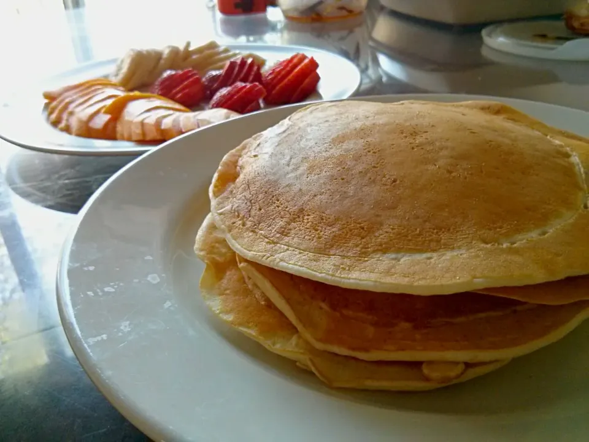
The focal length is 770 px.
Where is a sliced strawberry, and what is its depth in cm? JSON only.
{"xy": [239, 97], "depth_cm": 46.5}
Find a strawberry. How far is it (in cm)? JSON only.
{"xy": [234, 74], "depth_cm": 50.0}
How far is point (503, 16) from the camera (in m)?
0.66
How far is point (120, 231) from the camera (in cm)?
30.6
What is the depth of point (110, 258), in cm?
29.4
